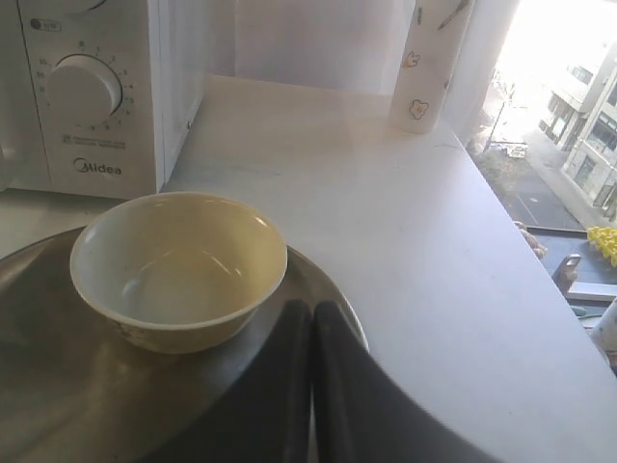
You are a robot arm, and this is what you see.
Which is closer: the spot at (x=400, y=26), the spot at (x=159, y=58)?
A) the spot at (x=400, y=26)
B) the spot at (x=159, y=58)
B
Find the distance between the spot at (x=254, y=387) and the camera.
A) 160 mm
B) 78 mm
B
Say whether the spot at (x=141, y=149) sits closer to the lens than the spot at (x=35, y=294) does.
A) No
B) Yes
A
